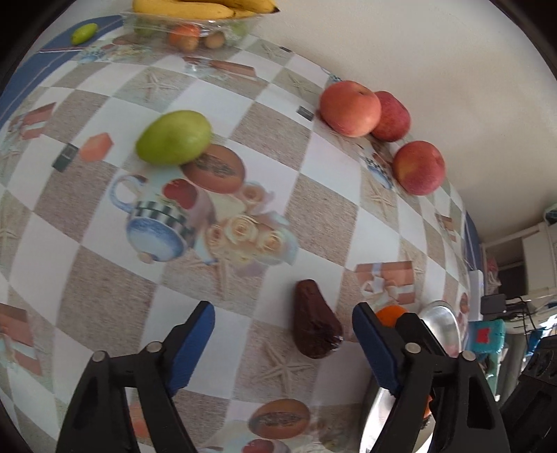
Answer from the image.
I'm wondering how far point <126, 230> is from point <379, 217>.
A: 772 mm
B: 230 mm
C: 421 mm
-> B
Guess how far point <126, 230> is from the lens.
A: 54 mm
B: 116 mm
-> B
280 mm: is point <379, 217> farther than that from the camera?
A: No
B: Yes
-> A
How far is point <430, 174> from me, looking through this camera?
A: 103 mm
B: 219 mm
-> B
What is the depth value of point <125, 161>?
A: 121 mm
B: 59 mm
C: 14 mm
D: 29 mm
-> A
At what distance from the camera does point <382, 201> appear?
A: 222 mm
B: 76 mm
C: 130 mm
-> A
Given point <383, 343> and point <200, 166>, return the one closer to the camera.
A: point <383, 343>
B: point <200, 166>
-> A
